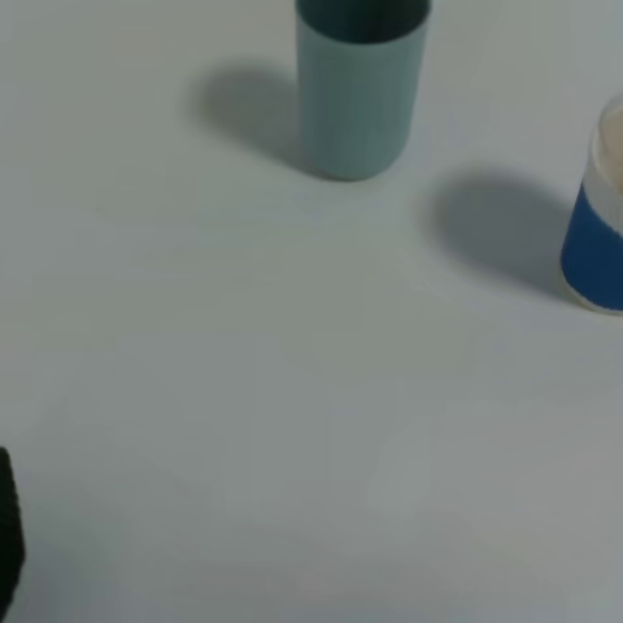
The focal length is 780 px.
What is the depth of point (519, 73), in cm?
48.1
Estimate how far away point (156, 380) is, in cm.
37.8
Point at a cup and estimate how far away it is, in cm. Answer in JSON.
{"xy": [361, 46], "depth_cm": 35.6}
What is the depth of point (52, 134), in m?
0.467
